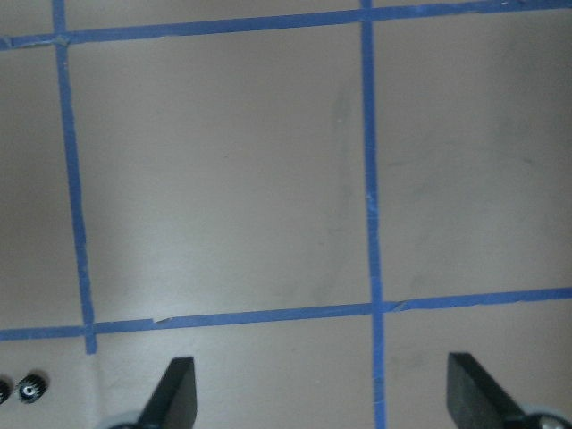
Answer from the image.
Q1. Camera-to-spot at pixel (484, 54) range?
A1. ~333 mm

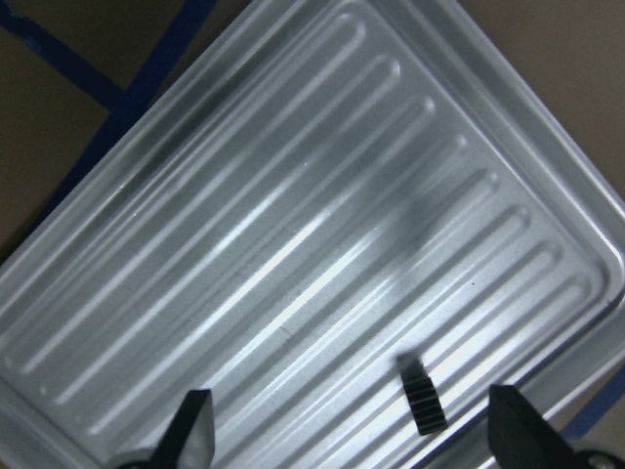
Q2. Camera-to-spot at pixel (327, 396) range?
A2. ~202 mm

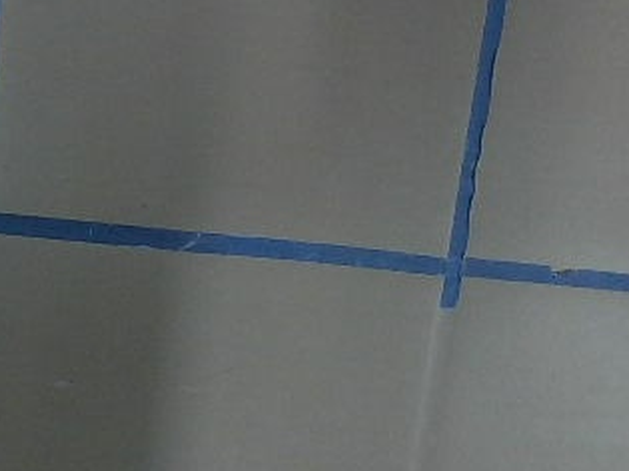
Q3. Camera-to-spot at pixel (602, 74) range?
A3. ~496 mm

